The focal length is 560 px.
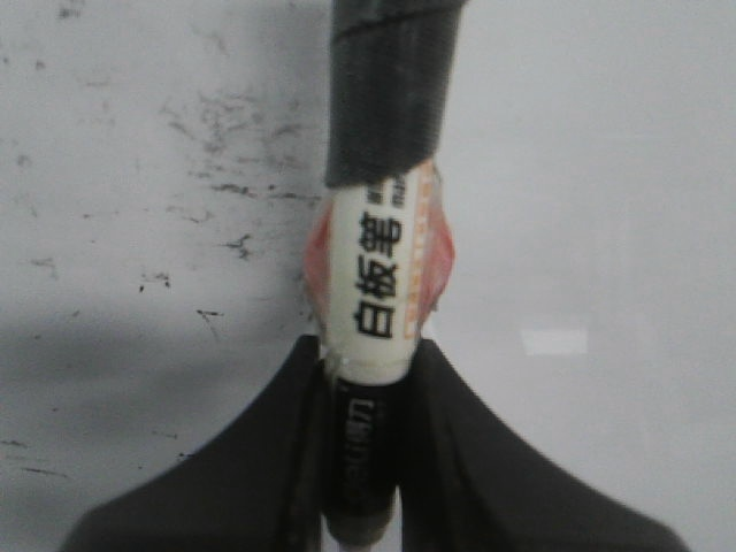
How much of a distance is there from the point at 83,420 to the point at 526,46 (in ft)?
0.53

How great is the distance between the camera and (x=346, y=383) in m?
0.10

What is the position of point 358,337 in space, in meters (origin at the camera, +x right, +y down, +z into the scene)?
(-0.002, 0.016, 0.101)

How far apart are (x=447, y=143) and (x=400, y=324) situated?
54 millimetres

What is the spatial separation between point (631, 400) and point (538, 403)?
1.13 inches

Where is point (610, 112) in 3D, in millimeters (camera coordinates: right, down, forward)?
(56, -32, 133)

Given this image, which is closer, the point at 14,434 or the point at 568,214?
the point at 568,214

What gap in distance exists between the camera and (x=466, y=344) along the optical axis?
0.535ft

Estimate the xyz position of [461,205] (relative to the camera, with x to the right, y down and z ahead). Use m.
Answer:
(0.023, -0.011, 0.143)

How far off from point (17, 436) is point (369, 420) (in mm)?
129

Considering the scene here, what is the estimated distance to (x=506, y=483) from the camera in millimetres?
68

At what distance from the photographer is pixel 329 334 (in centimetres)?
10.5

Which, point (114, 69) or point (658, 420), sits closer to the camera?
point (114, 69)

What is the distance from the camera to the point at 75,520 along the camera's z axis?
19.0cm

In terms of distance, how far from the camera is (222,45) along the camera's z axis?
0.12 m

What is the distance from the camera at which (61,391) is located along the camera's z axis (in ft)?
0.54

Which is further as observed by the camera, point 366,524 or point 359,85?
point 366,524

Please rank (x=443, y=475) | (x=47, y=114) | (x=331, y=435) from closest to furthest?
(x=443, y=475) → (x=331, y=435) → (x=47, y=114)

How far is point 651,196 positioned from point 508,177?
3.7 centimetres

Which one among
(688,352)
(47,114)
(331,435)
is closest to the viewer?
(331,435)

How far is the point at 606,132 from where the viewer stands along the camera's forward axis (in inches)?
5.33

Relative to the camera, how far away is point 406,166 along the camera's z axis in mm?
87

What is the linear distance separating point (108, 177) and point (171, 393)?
67 millimetres
